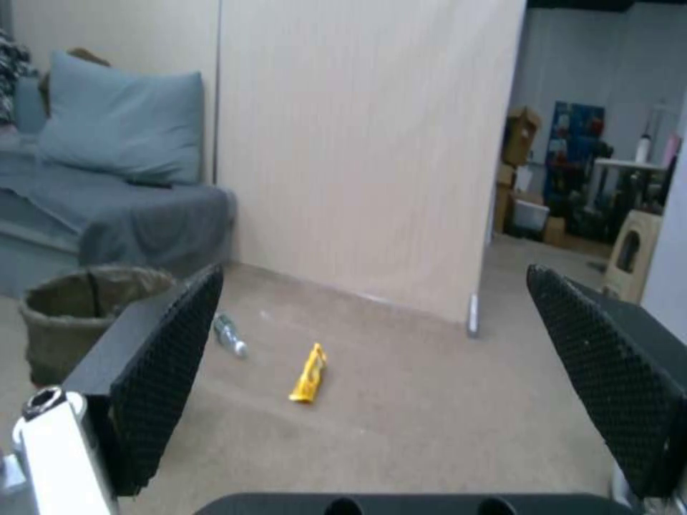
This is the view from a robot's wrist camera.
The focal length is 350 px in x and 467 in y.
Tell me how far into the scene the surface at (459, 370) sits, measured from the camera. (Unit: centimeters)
Around 120.9 cm
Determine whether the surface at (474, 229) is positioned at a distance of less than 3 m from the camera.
Yes
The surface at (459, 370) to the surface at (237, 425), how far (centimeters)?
Around 76.0 cm
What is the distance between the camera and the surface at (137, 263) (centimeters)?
Around 113.8 cm
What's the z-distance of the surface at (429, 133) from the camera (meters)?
Around 1.489 m
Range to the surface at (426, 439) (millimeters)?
Around 877 mm
